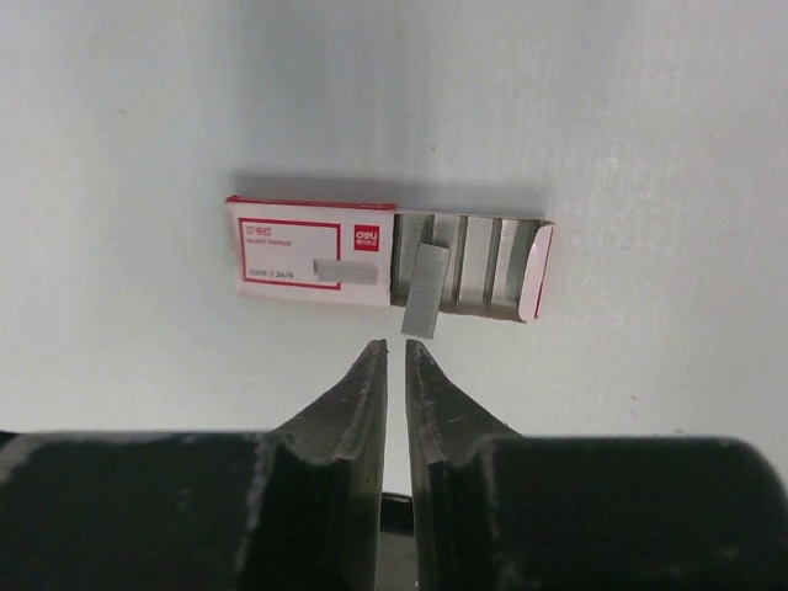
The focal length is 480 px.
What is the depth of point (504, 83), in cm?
17.2
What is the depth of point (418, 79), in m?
0.176
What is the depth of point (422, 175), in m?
0.186
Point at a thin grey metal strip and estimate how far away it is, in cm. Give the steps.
Pixel: (431, 267)
Opposite edges: (410, 288), (440, 294)
Size in the image = √((440 - 410)² + (294 - 288)²) = 31 px
Physical size ≈ 1.2 cm
Depth = focal length · physical size / size in the image = 480 · 1.2 / 31 = 18.6 cm
